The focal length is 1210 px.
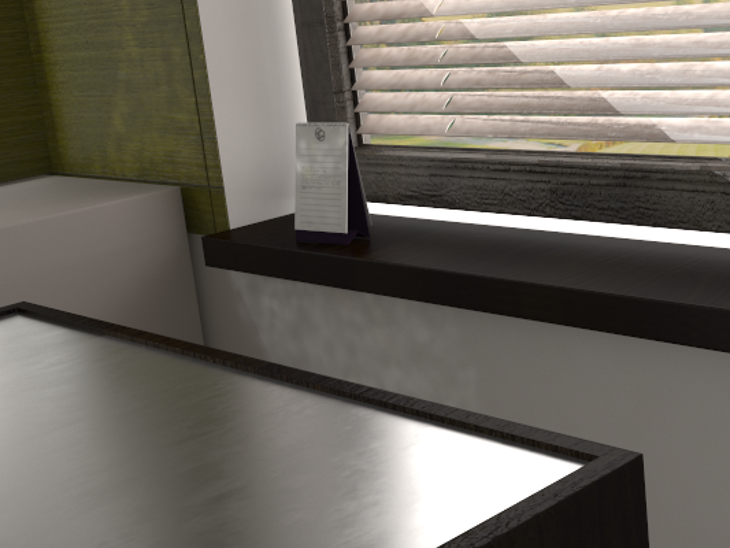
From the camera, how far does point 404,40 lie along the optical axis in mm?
1818

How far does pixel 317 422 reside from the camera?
71cm

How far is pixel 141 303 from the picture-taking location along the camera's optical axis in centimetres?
197

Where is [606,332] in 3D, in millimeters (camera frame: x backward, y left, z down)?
(-1343, -269, 65)

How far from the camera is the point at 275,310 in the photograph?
192cm

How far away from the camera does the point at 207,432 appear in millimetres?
717

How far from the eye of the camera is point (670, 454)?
1.39m

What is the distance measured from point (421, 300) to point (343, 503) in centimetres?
98

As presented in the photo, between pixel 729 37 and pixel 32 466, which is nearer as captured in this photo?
pixel 32 466

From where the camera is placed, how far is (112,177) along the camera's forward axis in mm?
2187

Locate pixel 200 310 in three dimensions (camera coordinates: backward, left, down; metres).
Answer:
(-2.08, 0.28, 0.06)

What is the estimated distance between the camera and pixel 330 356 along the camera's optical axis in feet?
6.02

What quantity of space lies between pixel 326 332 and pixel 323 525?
1.26 metres

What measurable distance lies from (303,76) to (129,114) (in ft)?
1.07

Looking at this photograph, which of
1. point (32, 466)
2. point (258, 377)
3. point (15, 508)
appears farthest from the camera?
point (258, 377)

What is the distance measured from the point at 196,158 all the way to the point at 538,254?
2.20 feet

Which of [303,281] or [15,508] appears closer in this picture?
[15,508]

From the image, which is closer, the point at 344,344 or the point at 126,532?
the point at 126,532

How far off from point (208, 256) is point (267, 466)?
129 centimetres

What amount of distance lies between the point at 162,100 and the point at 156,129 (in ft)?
0.18

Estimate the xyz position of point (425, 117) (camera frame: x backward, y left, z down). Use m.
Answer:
(-1.86, -0.09, -0.24)

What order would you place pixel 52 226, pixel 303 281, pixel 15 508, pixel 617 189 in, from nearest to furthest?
1. pixel 15 508
2. pixel 617 189
3. pixel 303 281
4. pixel 52 226

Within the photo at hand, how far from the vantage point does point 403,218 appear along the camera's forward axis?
1880 mm
